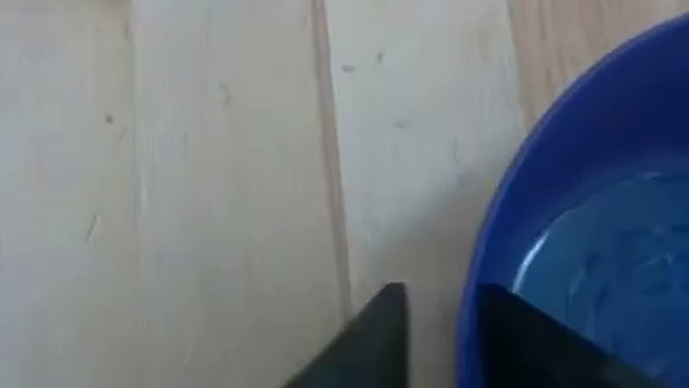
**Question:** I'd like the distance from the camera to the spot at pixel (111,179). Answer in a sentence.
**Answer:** The spot at pixel (111,179) sits 12.5 centimetres from the camera.

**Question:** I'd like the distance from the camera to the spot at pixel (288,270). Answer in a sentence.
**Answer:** The spot at pixel (288,270) sits 12.2 centimetres from the camera.

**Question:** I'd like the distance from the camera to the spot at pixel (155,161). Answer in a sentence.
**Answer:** The spot at pixel (155,161) sits 12.6 centimetres from the camera.

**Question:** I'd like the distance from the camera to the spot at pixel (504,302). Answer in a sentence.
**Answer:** The spot at pixel (504,302) sits 9.3 centimetres from the camera.

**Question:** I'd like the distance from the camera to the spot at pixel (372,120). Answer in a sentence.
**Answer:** The spot at pixel (372,120) sits 12.9 centimetres from the camera.

